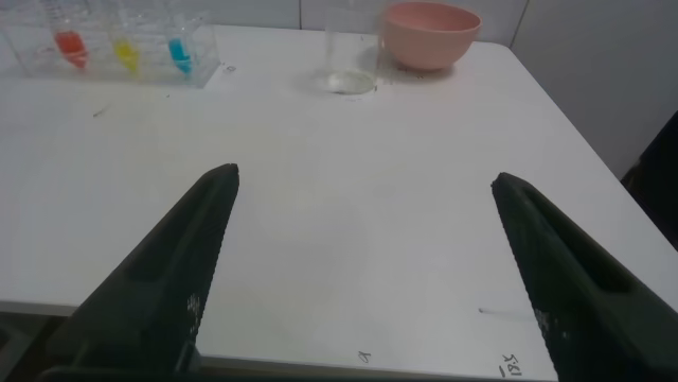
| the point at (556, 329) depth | 9 centimeters |
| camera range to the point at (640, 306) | 7 centimeters |
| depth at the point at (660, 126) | 75 centimeters |
